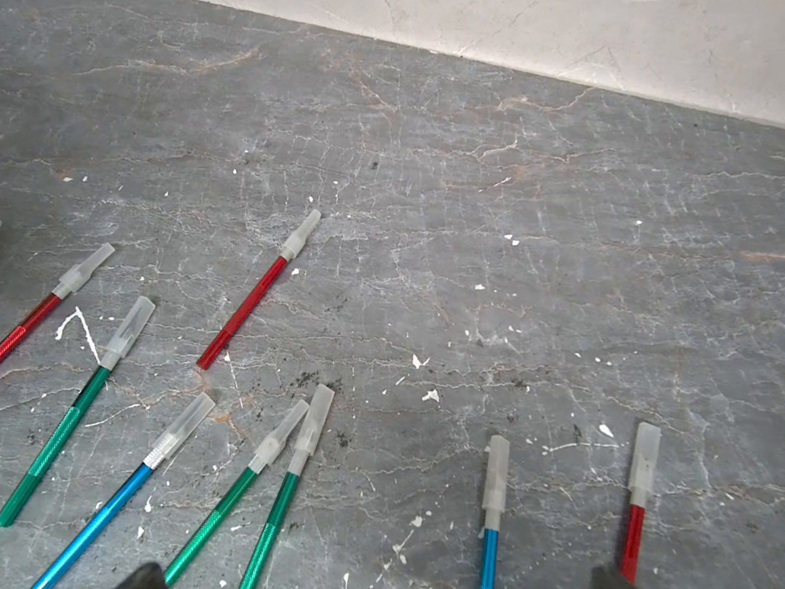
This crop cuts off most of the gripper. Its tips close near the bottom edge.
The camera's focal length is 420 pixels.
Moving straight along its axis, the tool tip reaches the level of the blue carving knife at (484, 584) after 0.085 meters.
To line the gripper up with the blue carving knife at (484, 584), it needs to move 0.053 meters right.
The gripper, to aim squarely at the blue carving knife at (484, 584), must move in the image down.
